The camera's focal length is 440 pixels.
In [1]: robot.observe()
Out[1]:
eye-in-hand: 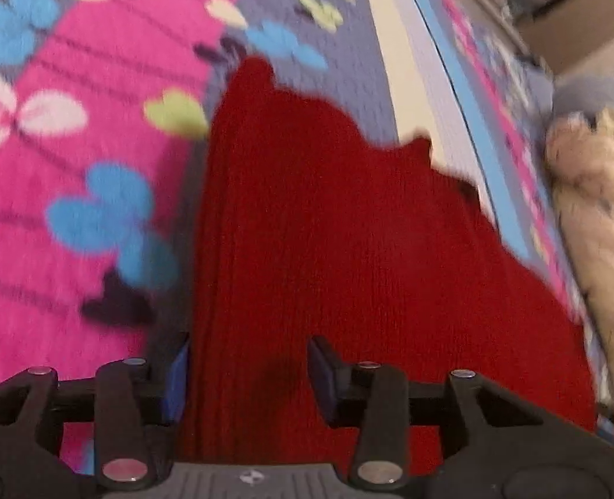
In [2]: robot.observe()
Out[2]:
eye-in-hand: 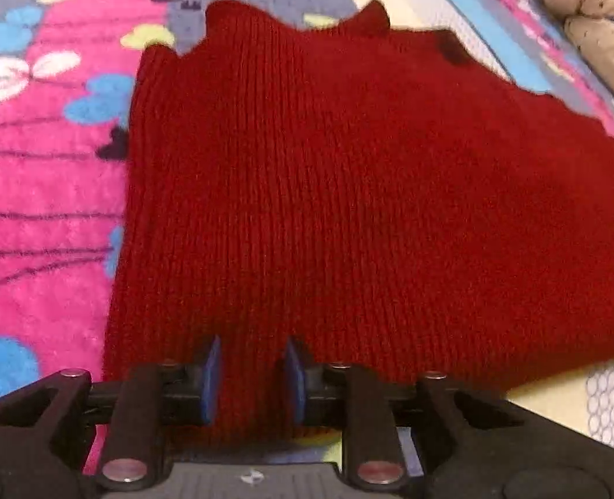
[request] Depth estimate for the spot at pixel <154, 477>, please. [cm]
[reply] 5.8cm
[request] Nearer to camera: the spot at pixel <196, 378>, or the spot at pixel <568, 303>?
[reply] the spot at pixel <196, 378>
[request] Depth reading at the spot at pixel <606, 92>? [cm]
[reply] 69.4cm
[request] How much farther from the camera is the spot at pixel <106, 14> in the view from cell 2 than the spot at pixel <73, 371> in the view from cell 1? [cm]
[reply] 15.7cm
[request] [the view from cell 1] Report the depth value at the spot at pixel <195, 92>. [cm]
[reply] 27.0cm
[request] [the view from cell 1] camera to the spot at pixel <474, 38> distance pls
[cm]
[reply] 117.1cm
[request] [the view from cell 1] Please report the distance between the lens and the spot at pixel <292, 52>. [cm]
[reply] 37.7cm
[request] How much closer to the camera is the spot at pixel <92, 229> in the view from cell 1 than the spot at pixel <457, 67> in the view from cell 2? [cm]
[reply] 17.1cm
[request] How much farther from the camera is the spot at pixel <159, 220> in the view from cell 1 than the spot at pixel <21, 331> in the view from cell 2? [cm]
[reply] 4.6cm
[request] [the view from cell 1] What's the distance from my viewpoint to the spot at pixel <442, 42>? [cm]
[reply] 82.3cm
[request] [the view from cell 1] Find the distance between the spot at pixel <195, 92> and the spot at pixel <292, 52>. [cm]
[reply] 14.7cm
